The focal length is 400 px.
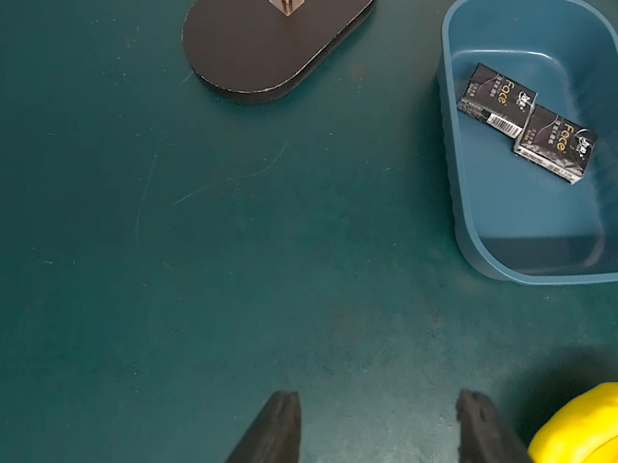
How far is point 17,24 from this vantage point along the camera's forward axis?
0.401m

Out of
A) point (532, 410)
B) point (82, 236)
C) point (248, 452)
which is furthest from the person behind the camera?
point (82, 236)

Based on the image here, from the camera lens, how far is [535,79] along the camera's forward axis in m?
0.353

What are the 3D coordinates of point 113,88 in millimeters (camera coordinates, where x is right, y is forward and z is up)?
(-166, 380, 120)

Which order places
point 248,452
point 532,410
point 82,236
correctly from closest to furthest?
point 248,452
point 532,410
point 82,236

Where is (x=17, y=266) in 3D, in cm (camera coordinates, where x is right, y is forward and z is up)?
(-21.2, 34.9, -2.2)

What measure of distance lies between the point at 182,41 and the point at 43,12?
0.140m

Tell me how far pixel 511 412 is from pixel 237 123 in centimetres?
31.6

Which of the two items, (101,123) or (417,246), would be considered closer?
(417,246)

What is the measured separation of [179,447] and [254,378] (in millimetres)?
61

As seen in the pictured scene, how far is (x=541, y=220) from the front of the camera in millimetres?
323

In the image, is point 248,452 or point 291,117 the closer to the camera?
point 248,452

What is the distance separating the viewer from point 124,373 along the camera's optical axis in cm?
32.5

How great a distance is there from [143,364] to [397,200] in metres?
0.224

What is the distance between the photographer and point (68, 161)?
14.43 inches

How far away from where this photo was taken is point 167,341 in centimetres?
32.8

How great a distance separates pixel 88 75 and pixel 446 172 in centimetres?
32.8

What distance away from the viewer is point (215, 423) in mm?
312

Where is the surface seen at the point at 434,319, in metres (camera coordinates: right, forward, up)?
(0.102, 0.315, -0.066)

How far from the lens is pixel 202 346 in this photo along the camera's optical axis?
0.325 metres

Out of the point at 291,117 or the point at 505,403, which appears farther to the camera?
the point at 291,117

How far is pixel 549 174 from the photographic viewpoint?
331 mm

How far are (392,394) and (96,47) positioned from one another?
15.04 inches
